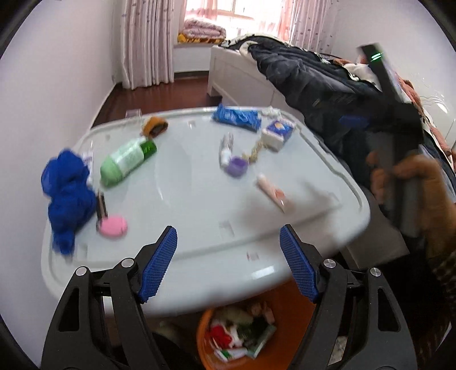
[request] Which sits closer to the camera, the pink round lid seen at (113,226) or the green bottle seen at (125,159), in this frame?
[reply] Going with the pink round lid.
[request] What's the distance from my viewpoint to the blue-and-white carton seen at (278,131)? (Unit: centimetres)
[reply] It's 38.0 centimetres away.
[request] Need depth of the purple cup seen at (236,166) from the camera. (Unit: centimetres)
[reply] Estimated at 31.0 centimetres.
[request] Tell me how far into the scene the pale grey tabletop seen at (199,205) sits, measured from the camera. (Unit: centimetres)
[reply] Depth: 26.5 centimetres.
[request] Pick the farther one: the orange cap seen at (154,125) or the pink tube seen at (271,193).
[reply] I'd go with the orange cap.
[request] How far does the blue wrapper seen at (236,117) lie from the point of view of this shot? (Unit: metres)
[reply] I'd estimate 0.416 metres.
